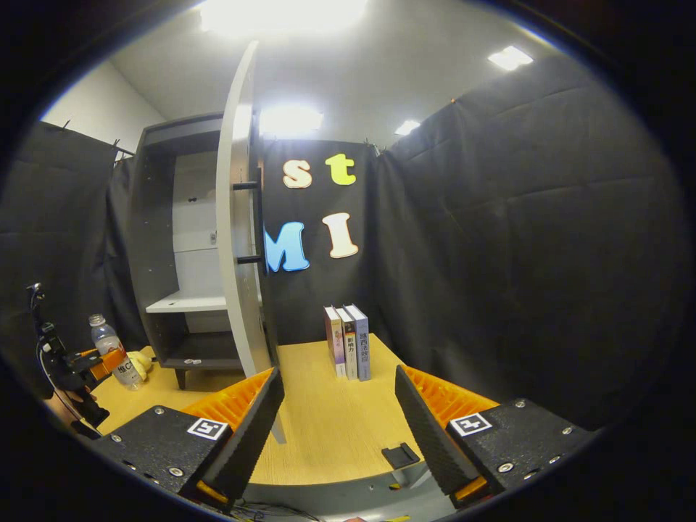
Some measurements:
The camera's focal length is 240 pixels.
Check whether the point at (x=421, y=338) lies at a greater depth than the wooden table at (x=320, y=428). yep
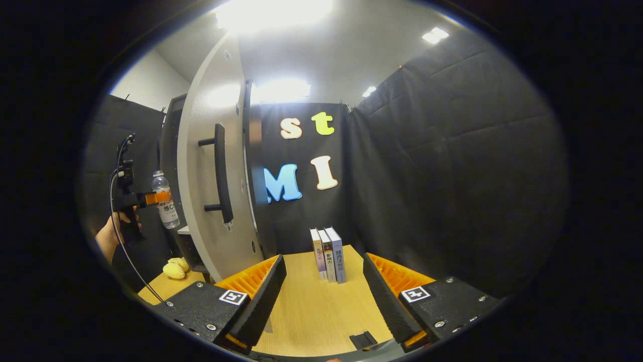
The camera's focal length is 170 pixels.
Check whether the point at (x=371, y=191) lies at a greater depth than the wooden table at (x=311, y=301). yep
